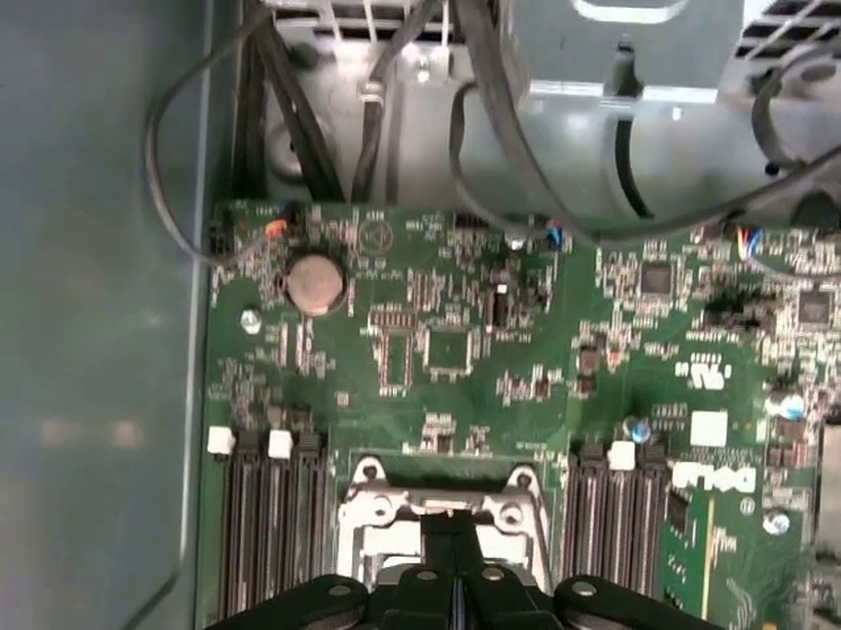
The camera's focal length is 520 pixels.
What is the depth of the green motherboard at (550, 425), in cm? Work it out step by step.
True size ≈ 22.4 cm
Edges: (205, 413), (818, 435)
Size in pixels = √((818 - 205)² + (435 - 413)²) = 613 px
Distance = focal length · true size / size in pixels = 520 · 22.4 / 613 = 19.0 cm
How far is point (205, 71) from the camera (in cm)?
17.7
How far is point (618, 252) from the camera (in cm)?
18.8
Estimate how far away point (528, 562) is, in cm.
18.6
